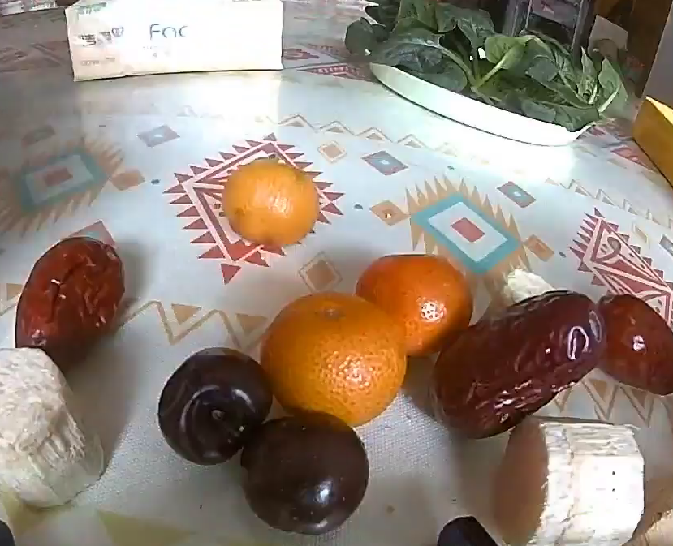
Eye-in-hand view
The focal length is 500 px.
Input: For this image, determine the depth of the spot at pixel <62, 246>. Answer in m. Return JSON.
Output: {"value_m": 0.132}
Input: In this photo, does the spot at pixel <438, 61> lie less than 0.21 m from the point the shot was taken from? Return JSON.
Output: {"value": false}
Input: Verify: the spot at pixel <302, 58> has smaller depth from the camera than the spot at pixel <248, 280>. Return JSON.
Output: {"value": false}
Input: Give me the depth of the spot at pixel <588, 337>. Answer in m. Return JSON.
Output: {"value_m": 0.109}
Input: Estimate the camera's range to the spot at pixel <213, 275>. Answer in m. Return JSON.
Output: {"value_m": 0.168}
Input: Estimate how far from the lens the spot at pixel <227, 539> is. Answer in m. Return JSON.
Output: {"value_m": 0.103}
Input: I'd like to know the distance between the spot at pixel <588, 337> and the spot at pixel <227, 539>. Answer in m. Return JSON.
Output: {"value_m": 0.099}
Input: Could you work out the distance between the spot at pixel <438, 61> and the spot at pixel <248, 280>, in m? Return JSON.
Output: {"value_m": 0.212}
